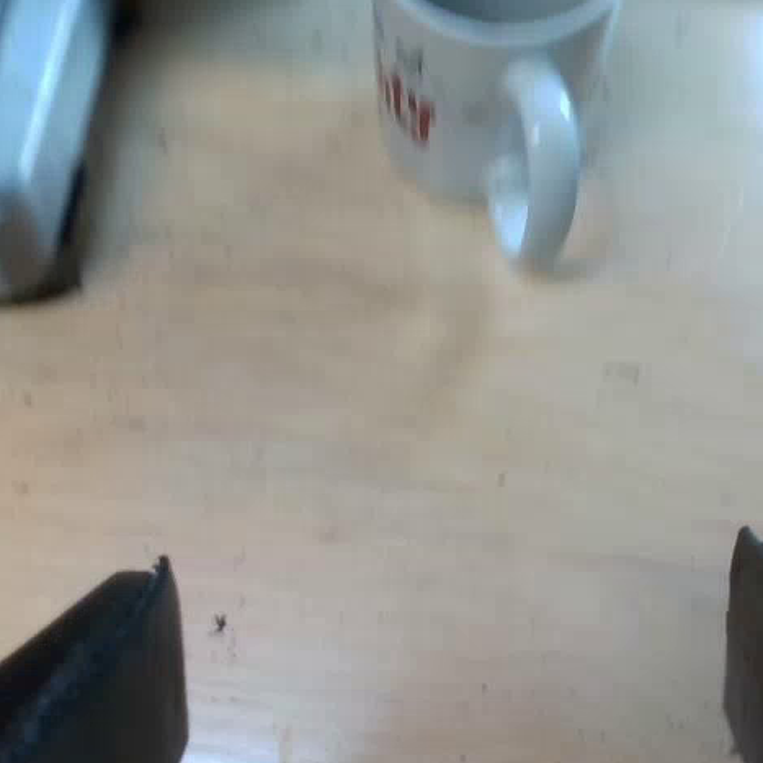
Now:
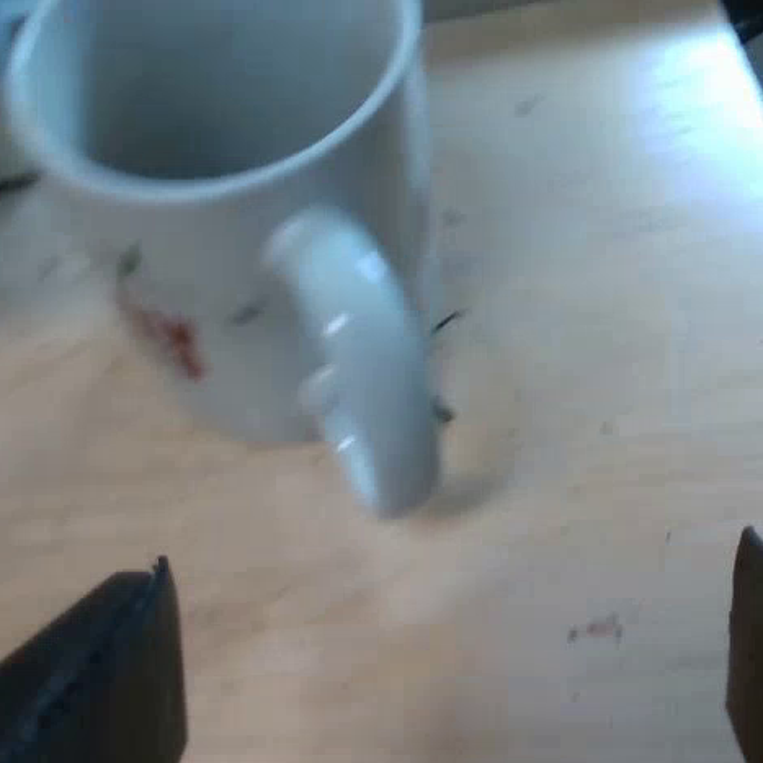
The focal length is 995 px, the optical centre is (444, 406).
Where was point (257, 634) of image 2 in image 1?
[414, 316]
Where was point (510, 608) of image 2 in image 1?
[574, 347]
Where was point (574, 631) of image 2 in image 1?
[608, 370]
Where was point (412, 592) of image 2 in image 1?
[516, 320]
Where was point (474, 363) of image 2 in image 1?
[595, 191]
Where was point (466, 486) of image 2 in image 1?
[567, 267]
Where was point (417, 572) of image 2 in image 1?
[522, 310]
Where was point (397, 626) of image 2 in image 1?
[501, 337]
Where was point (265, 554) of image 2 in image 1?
[429, 271]
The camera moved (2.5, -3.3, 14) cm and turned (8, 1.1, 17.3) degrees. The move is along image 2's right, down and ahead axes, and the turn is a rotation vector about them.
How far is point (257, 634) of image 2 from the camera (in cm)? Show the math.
In image 1: (414, 316)
Lens distortion: small
Corrected for the turn = (414, 316) rotated by (-8, -1.1, -17.3) degrees = (391, 469)
Parallax in y = 469 - 634 = -165 px
Pixels from centre = 469 - 406 = 63 px
Depth = (focal length · move down - pixels from centre · move ahead) / parallax = (995 · (-3.3) - 63 · 14) / (-165) = (-3283.5 - 882) / (-165) = -4165.5 / (-165) = 25.2 cm
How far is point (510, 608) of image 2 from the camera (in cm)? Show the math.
In image 1: (574, 347)
Lens distortion: small
Corrected for the turn = (574, 347) rotated by (-8, -1.1, -17.3) degrees = (552, 451)
Parallax in y = 451 - 608 = -157 px
Pixels from centre = 451 - 406 = 45 px
Depth = (focal length · move down - pixels from centre · move ahead) / parallax = (995 · (-3.3) - 45 · 14) / (-157) = (-3283.5 - 630) / (-157) = -3913.5 / (-157) = 24.9 cm
